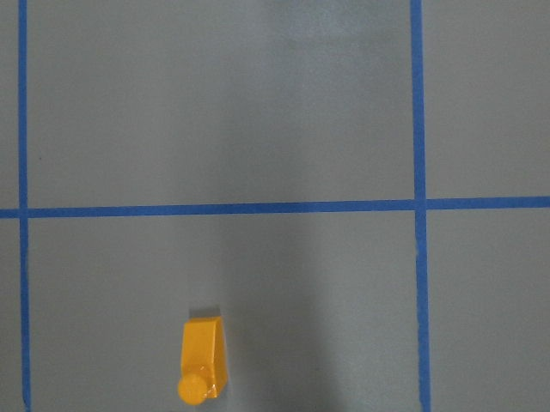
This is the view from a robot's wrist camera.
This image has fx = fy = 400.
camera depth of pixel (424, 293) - 36 centimeters
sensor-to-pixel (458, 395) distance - 36 centimeters
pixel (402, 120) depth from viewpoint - 36 centimeters
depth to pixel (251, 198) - 38 centimeters
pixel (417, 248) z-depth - 36 centimeters
